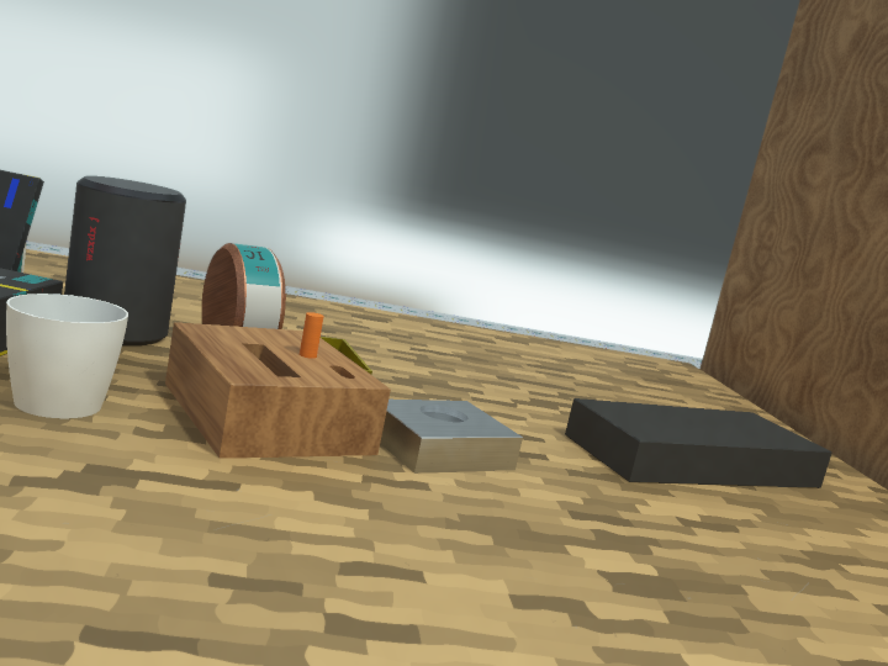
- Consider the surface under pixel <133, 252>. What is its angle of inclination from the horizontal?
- 90°
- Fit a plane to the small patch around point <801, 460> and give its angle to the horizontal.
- 90°
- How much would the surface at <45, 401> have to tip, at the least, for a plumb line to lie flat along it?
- 12°
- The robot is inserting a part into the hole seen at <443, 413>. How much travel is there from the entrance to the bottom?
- 0.5 cm
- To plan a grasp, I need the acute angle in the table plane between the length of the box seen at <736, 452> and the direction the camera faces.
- 65°
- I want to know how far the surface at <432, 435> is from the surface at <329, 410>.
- 5.9 cm
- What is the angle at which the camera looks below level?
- 12°
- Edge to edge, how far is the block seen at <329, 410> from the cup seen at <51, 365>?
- 3.8 cm
